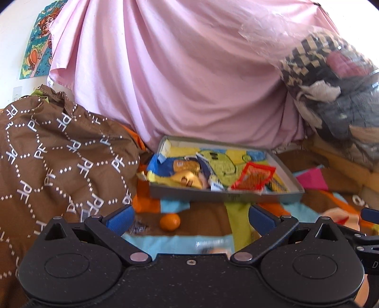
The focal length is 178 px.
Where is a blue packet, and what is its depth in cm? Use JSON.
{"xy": [156, 165], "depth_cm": 40.9}
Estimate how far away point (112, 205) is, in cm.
28.6
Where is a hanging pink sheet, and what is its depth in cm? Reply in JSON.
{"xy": [178, 71], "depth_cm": 50.6}
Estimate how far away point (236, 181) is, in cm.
39.2
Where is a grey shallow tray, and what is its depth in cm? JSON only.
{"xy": [222, 193], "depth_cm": 33.6}
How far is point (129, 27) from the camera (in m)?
0.434
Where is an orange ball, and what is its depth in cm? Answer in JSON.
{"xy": [170, 221], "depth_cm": 29.2}
